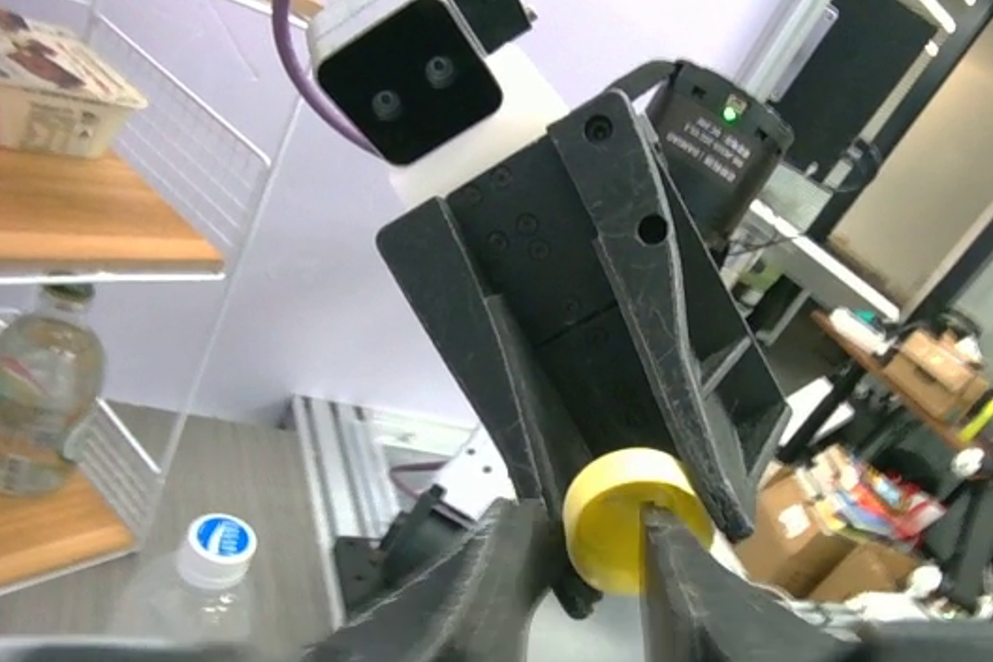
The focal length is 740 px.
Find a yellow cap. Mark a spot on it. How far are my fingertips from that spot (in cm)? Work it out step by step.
Where the fingertips would meet: pixel (583, 510), depth ≈ 14.9 cm
Yellow cap: pixel (608, 495), depth ≈ 14.1 cm
Forward = object depth − fingertip depth = 14.1 − 14.9 = -0.8 cm
Right of the fingertips ≈ 0.5 cm
Down from the fingertips ≈ -0.4 cm
Total distance = √(forward² + right² + down²) = √((-0.8)² + 0.5² + (-0.4)²) = 1.0 cm
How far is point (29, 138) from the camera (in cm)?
42.1
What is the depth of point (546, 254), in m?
0.210
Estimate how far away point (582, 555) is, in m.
0.145
